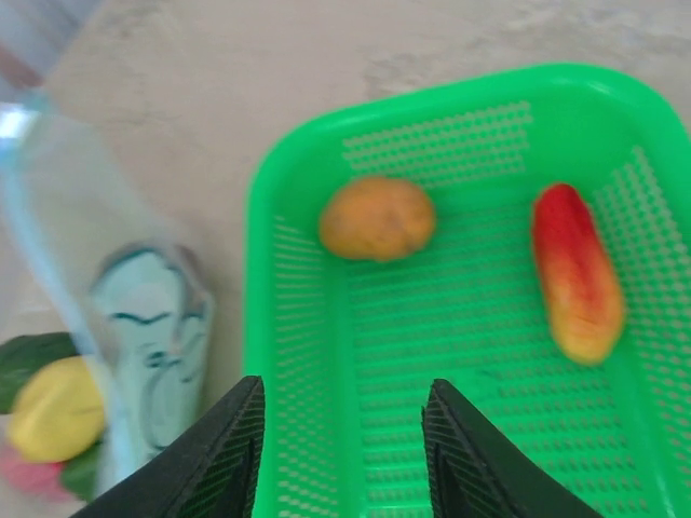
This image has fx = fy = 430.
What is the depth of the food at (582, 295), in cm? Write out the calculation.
True size ≈ 12.3 cm
Endpoints: (558, 184), (598, 363)
Apparent size = √((598 − 558)² + (363 − 184)²) = 183 px
Distance = focal length × true size ÷ apparent size = 430 × 12.3 ÷ 183 = 28.9 cm
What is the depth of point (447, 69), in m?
0.415
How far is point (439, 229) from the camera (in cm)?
34.9
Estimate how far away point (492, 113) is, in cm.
29.1
